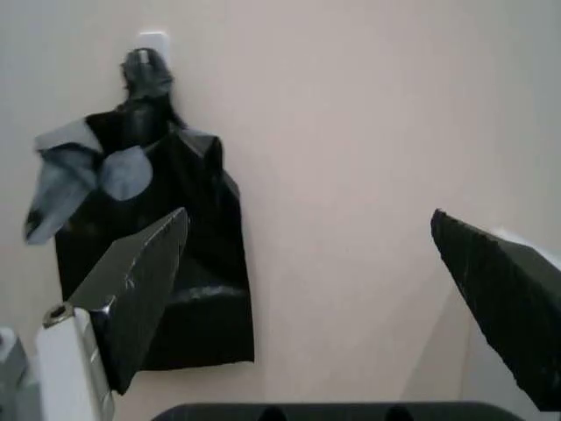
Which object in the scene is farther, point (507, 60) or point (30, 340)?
point (30, 340)

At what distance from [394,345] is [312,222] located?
0.797ft

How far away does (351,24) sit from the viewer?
1.464ft

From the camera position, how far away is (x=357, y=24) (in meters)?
0.446

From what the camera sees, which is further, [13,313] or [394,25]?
[13,313]

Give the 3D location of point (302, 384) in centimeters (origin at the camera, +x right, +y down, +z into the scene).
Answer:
(5.3, 25.8, 56.7)

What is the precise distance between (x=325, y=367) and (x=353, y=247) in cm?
19.2

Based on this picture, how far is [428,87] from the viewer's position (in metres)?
0.456

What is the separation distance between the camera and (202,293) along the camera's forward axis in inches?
19.31

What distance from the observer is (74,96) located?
49.3 centimetres

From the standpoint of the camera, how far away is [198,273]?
1.600 feet

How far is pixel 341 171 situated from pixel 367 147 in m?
0.052

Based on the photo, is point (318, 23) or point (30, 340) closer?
point (318, 23)

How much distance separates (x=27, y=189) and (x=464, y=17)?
789 mm

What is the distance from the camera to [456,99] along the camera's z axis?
18.00 inches

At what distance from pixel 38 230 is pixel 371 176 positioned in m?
0.467

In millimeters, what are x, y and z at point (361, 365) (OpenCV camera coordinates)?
(166, 223, 552)

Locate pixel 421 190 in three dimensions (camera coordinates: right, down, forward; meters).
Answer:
(0.249, -0.029, 0.486)

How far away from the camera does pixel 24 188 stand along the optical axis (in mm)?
528

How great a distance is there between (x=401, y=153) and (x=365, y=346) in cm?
28.0

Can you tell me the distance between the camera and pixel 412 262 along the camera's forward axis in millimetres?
510
